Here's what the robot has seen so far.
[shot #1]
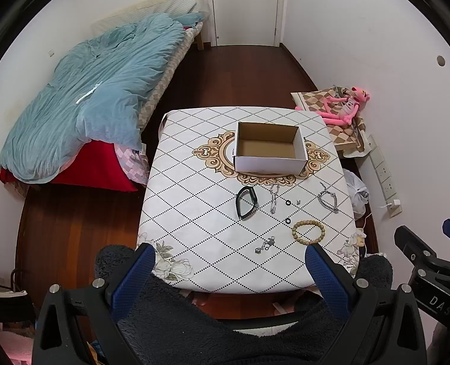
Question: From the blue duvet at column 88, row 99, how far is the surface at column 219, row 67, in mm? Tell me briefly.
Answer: It comes to 1549 mm.

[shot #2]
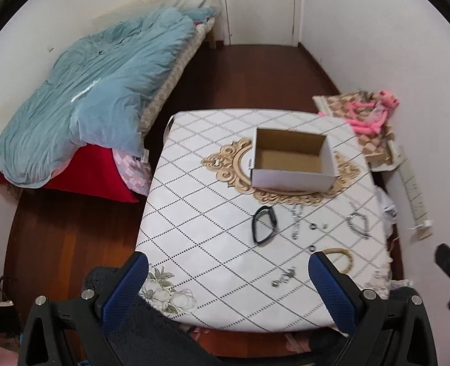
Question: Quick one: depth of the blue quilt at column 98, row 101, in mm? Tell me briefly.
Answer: About 458 mm from the camera.

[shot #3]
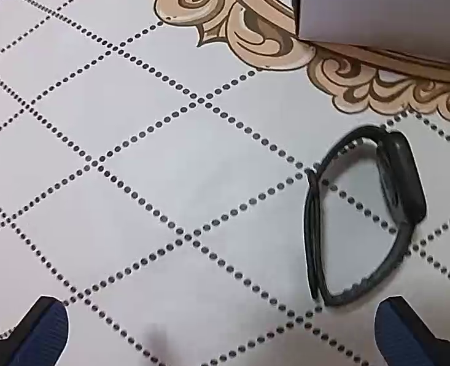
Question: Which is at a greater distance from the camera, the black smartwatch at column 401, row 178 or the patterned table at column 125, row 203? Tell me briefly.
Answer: That's the patterned table.

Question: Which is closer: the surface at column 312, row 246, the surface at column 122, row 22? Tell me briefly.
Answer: The surface at column 312, row 246.

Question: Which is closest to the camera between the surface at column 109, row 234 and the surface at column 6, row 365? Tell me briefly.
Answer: The surface at column 6, row 365 is closer.

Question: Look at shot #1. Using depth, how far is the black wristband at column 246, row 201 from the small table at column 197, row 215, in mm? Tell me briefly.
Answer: Approximately 122 mm.

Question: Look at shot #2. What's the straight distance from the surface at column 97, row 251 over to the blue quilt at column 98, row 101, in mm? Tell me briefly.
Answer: Looks like 770 mm.

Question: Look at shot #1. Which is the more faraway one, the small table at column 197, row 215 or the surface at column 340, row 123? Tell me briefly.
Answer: The surface at column 340, row 123.

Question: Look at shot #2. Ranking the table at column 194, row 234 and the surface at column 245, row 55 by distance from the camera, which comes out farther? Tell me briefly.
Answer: The surface at column 245, row 55 is farther.

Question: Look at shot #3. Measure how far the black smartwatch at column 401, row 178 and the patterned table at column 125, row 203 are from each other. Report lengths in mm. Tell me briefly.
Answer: It's about 127 mm.

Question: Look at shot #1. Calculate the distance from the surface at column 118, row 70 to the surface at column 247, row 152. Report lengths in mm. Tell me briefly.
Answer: That's roughly 771 mm.

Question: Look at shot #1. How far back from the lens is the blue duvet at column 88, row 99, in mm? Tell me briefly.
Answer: Roughly 471 mm from the viewpoint.

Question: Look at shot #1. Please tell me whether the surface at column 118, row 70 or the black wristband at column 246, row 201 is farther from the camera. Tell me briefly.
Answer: The surface at column 118, row 70 is farther.

